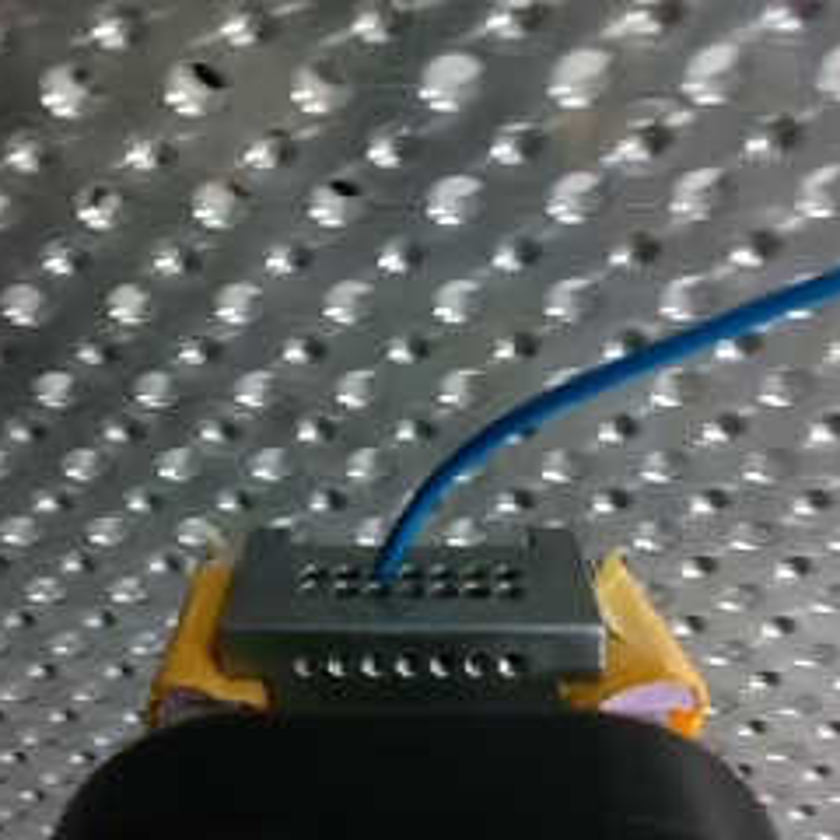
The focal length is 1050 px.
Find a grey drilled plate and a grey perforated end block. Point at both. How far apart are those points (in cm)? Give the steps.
Grey drilled plate: pixel (50, 341), depth ≈ 19.9 cm
Grey perforated end block: pixel (477, 631), depth ≈ 11.0 cm
Difference across the image ≈ 8.4 cm
Depth difference = 19.9 − 11.0 = 8.9 cm
Distance = √(difference across the image² + depth difference²) = √(8.4² + 8.9²) = 12.2 cm
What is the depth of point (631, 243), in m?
0.178
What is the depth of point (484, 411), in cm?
20.4
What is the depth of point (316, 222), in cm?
17.9
